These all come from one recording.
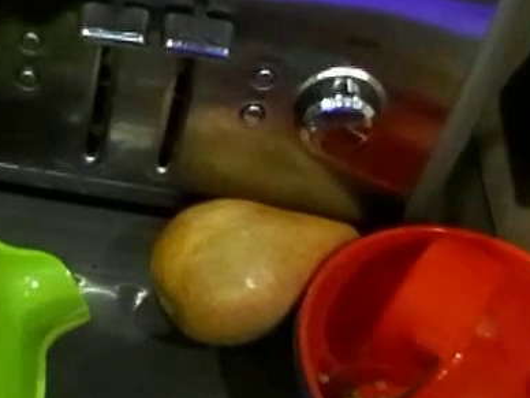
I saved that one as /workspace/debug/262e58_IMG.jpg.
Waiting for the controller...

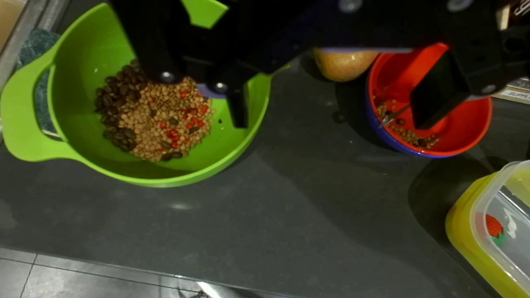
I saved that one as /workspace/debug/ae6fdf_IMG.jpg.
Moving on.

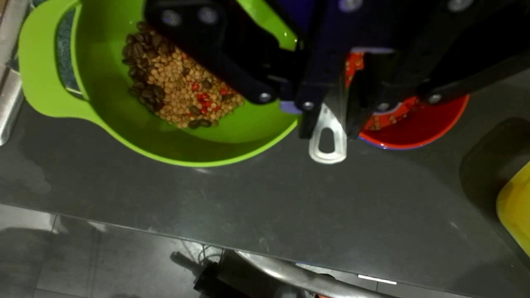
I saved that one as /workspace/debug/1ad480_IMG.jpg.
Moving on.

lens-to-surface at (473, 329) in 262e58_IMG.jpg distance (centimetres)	44.0
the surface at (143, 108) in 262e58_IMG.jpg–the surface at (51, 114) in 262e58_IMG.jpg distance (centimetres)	4.1
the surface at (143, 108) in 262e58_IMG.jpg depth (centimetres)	43.6
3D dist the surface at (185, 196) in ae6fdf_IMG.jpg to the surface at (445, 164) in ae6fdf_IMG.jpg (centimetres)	31.0
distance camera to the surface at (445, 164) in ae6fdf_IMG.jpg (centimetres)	36.9
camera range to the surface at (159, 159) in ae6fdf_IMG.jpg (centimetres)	33.9
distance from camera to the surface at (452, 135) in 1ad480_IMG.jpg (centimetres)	33.5
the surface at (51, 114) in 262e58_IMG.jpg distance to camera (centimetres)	43.4
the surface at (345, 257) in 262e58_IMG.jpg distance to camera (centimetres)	41.4
